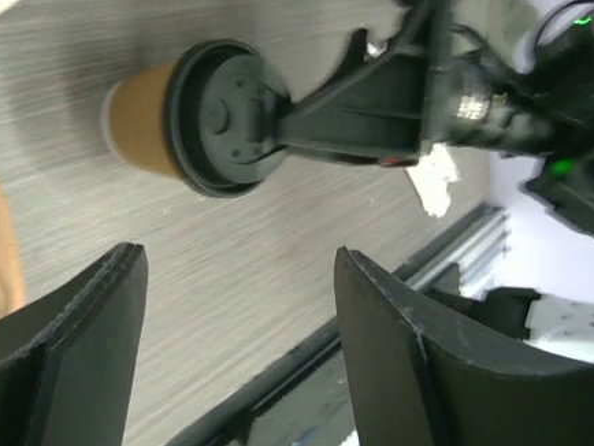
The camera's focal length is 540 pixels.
- What's the camera's distance to the spot at pixel (185, 59), in cm? A rough figure will do. Don't use digits.
- twenty-six centimetres
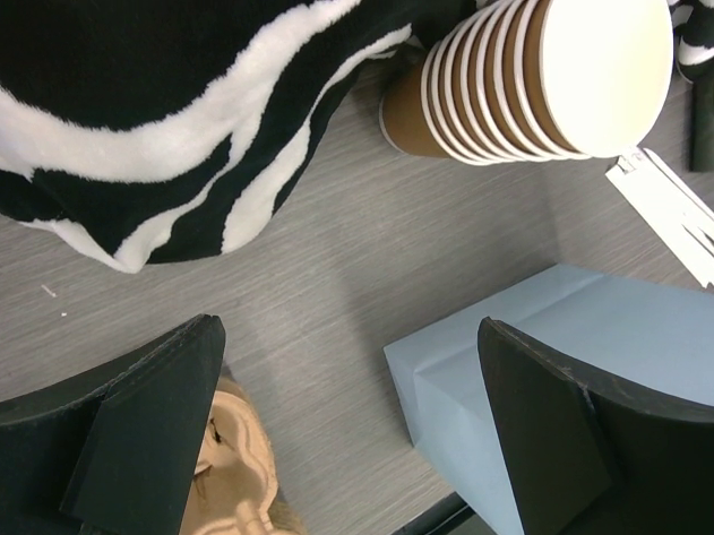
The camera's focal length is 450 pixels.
- What's the camera's distance to the spot at pixel (476, 370), in cm? A rough figure will do. Don't use digits.
- thirty-two centimetres
